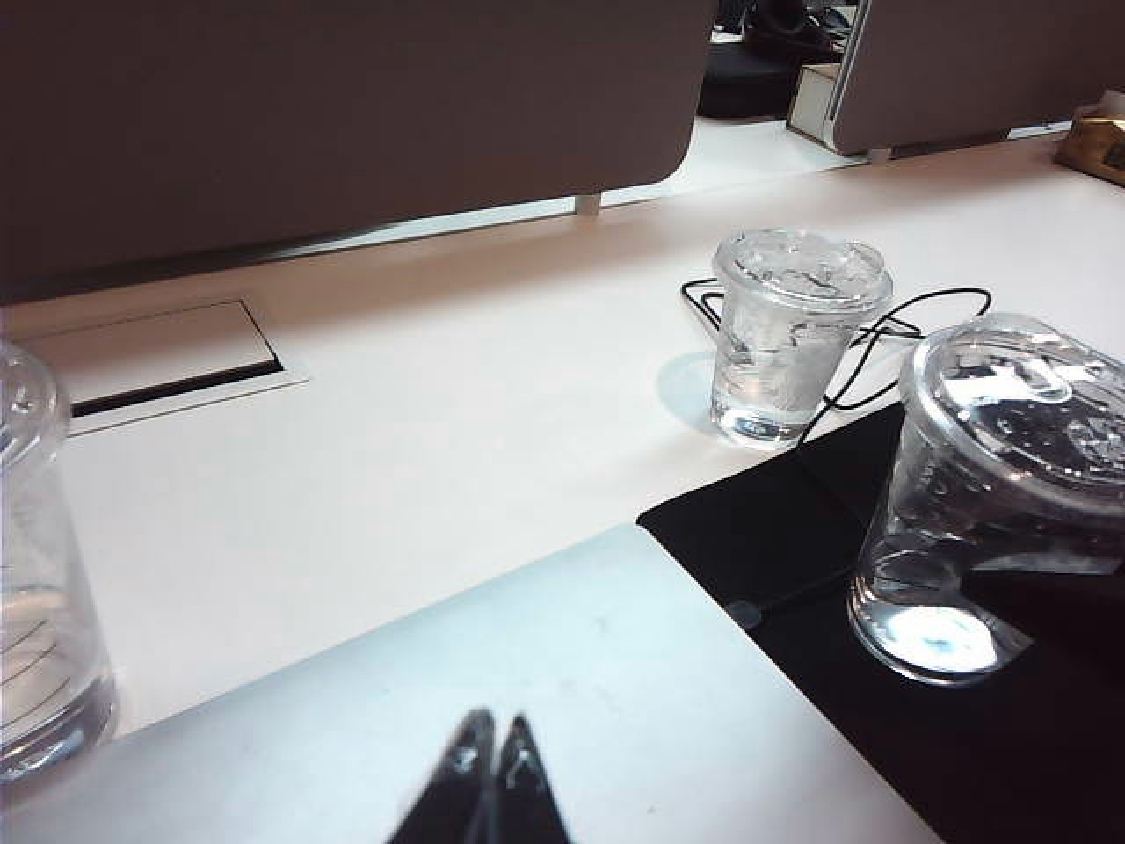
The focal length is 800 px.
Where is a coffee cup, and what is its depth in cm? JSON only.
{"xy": [995, 475], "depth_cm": 24.8}
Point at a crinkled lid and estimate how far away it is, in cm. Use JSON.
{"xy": [800, 268], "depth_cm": 43.5}
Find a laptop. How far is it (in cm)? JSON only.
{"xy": [579, 704], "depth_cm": 30.8}
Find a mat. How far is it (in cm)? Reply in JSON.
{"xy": [1053, 755], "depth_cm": 32.8}
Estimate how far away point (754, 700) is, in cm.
31.8
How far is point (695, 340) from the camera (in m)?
0.570
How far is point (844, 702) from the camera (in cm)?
33.8
